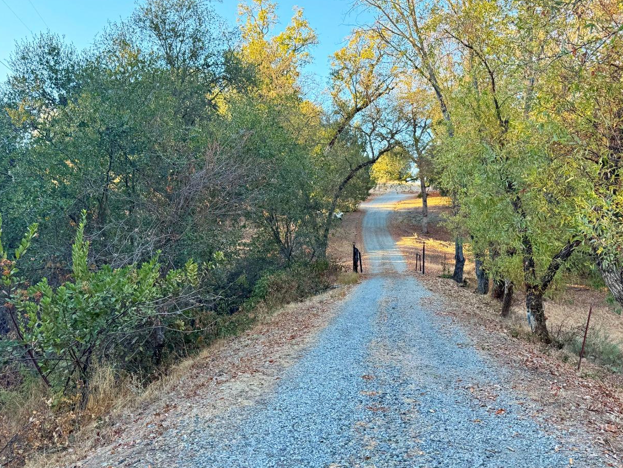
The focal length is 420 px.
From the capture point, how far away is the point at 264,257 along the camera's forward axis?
673 inches

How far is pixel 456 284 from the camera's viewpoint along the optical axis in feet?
59.2

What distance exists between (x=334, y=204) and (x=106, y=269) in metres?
14.7

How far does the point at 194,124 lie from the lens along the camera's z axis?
1391 cm

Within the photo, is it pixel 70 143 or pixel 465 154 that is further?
pixel 465 154

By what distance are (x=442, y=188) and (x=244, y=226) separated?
8.69m

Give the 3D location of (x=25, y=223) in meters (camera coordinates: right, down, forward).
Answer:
(-6.45, -0.23, 9.94)

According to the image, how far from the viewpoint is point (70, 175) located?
9877mm

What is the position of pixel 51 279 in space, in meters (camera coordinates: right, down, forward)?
(-6.32, 1.11, 10.63)

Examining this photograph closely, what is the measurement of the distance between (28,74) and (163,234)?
6400 mm

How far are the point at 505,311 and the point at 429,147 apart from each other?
45.9 feet

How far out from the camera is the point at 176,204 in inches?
420

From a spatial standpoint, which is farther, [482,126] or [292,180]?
[292,180]

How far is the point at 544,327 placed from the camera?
10145mm

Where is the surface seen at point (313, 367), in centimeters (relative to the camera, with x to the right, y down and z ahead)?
(5, 228, 711)

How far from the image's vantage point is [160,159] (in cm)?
1088

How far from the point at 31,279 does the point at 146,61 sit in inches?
279

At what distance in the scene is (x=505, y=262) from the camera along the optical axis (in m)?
10.8

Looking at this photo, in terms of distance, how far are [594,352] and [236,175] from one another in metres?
11.0

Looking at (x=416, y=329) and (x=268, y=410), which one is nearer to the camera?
(x=268, y=410)

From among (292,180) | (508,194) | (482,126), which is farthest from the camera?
(292,180)

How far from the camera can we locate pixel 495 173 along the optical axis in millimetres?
9904

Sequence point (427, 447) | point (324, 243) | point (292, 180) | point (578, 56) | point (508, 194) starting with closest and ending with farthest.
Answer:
point (427, 447)
point (578, 56)
point (508, 194)
point (292, 180)
point (324, 243)
